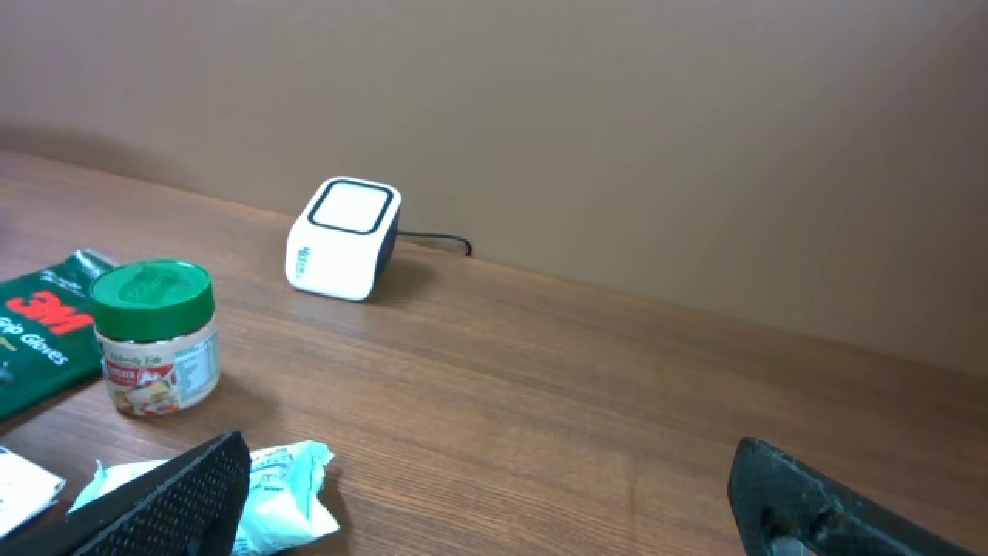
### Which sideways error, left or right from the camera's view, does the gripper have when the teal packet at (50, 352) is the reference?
Right

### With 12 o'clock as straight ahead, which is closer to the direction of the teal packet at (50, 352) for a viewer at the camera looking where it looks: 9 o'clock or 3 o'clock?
9 o'clock

